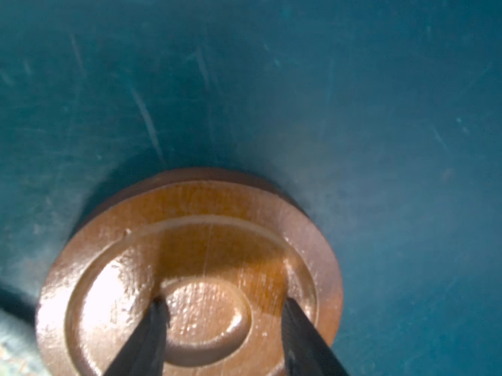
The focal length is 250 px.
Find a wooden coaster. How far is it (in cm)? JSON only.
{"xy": [202, 236], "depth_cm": 8.1}
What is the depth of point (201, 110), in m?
0.08
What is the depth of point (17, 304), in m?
0.09
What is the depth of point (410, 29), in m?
0.08
